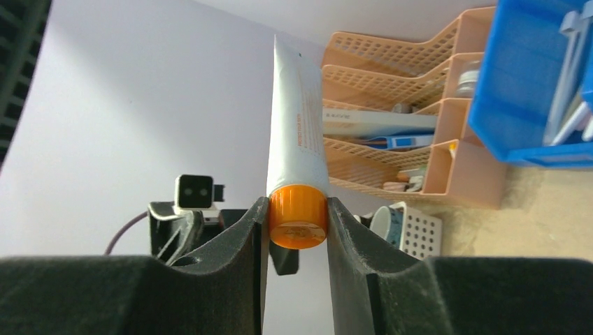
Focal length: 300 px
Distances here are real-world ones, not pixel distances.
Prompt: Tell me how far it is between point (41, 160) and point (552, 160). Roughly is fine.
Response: roughly 95 centimetres

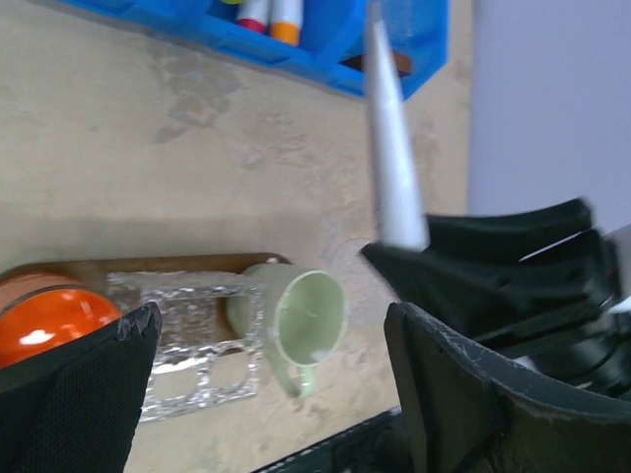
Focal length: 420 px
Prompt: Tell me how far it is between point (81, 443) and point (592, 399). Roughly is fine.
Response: roughly 10 centimetres

